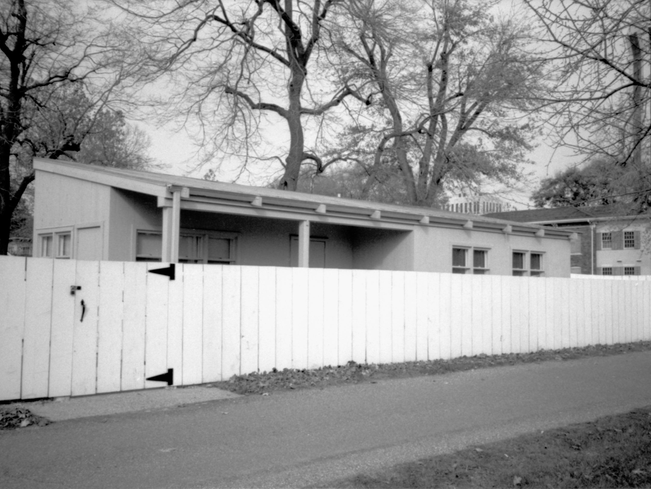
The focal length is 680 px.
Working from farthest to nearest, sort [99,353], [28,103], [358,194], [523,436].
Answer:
[358,194] > [28,103] > [99,353] > [523,436]

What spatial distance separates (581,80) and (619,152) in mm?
1104

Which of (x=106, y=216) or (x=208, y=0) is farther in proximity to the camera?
(x=208, y=0)

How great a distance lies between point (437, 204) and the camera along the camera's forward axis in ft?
126

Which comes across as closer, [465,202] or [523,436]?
[523,436]

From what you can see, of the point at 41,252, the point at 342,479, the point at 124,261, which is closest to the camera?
the point at 342,479

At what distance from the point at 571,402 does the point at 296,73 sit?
18135mm

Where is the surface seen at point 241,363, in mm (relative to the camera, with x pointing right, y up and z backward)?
(-1263, -1789, -10299)

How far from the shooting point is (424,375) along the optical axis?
11445 millimetres

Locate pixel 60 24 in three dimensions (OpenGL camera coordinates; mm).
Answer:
(-9558, 7948, -24614)

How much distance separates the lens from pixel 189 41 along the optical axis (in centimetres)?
2117

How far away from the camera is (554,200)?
62938mm

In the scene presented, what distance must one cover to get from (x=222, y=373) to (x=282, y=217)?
509cm

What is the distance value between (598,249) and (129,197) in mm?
44273

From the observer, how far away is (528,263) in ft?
66.9

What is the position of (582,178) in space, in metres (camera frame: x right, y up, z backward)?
(6.93, 1.76, -18.42)

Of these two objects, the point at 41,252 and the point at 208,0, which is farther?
the point at 208,0

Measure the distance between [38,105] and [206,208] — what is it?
600 inches

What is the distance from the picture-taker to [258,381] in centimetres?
996

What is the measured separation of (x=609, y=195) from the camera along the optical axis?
8.97 meters

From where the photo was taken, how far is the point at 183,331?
9.66 meters

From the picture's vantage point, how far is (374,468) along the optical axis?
5.97 m

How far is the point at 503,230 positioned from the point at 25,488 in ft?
52.7
